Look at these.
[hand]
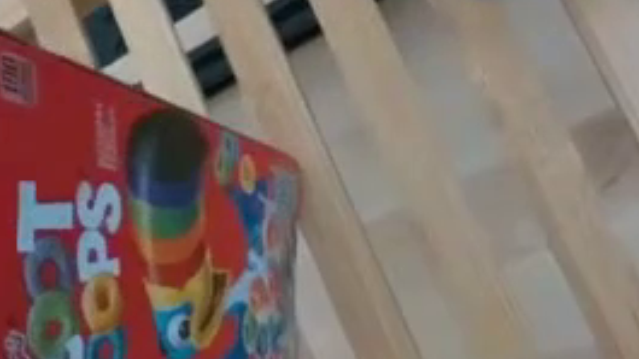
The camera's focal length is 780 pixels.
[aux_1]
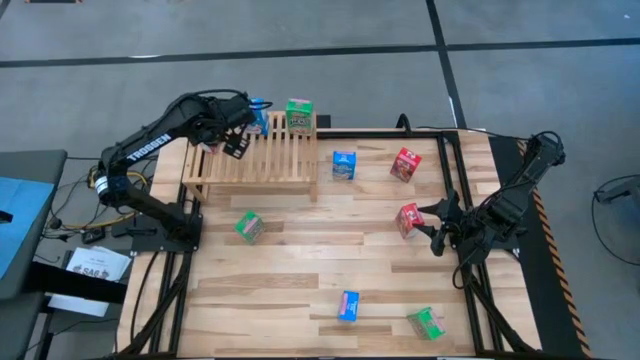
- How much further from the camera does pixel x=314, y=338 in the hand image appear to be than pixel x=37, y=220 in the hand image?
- About 99mm
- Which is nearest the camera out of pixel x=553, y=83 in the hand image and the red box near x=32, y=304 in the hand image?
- The red box near x=32, y=304 in the hand image
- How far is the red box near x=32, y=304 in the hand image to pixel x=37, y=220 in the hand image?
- About 12mm
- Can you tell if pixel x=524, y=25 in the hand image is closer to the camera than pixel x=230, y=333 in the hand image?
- No
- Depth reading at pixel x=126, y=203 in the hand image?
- About 131mm
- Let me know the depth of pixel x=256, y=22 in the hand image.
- About 225mm
